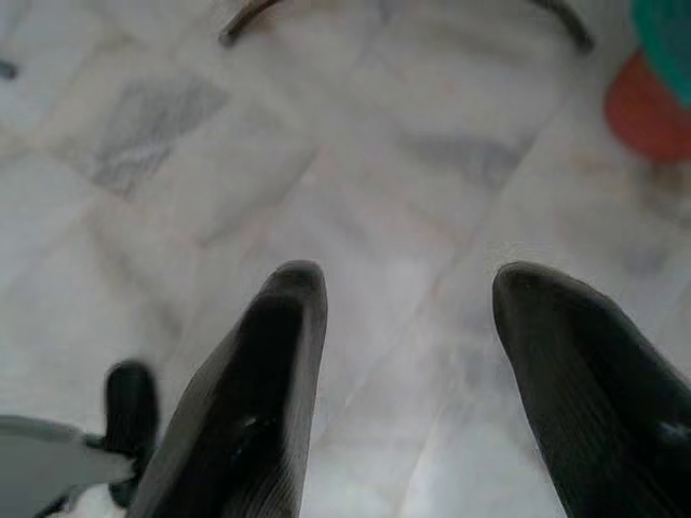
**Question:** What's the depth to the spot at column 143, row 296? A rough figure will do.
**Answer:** 0.66 m.

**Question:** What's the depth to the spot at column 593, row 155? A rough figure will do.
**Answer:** 0.81 m.

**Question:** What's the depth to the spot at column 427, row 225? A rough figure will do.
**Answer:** 0.69 m.

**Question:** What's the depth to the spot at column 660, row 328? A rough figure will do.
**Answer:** 0.72 m.

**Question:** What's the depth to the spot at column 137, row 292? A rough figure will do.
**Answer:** 0.66 m.

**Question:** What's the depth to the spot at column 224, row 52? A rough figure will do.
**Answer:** 0.79 m.

